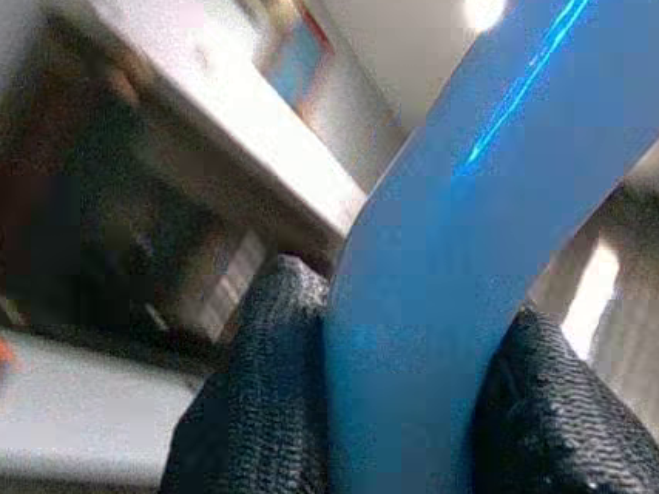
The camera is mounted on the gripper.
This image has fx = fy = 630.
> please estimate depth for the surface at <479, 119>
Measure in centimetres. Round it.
7 cm
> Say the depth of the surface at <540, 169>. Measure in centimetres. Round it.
7 cm
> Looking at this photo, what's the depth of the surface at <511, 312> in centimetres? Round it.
7 cm
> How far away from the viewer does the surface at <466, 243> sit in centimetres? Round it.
7 cm
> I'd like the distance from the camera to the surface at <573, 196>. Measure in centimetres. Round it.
7 cm
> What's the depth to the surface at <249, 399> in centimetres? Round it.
6 cm
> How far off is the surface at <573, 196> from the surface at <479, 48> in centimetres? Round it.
2 cm
